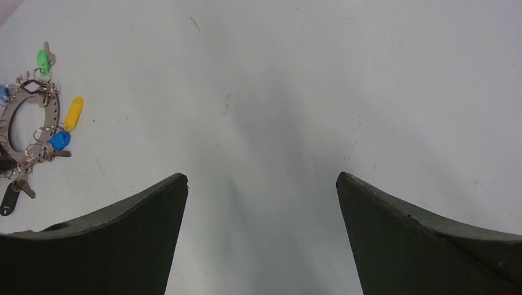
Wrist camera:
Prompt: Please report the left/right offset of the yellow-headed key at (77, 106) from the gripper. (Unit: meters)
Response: 0.251 m left

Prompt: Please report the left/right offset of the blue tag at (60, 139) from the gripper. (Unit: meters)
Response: 0.271 m left

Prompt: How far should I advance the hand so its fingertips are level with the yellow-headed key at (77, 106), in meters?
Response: 0.187 m

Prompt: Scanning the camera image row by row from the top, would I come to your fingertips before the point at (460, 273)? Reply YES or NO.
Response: YES

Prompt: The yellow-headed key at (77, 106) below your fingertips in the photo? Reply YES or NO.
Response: NO

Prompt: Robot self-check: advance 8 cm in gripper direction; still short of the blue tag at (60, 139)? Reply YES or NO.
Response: YES

